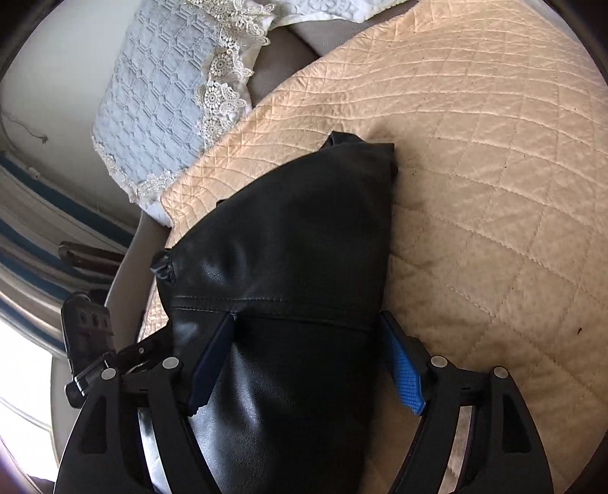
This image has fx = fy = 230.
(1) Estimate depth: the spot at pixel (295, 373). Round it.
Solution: ~4 in
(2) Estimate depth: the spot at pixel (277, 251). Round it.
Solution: ~5 in
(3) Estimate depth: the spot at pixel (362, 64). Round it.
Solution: ~10 in
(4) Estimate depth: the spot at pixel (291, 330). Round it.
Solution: ~4 in
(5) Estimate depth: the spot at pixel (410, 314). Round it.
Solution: ~4 in
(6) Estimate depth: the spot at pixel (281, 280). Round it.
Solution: ~4 in
